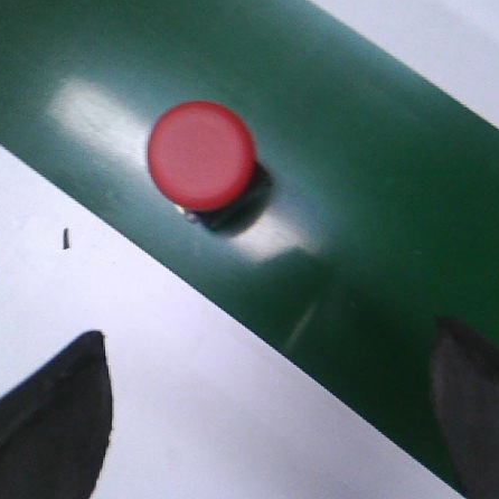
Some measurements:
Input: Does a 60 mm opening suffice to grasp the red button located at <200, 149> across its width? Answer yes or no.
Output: yes
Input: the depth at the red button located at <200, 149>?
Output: 187 mm
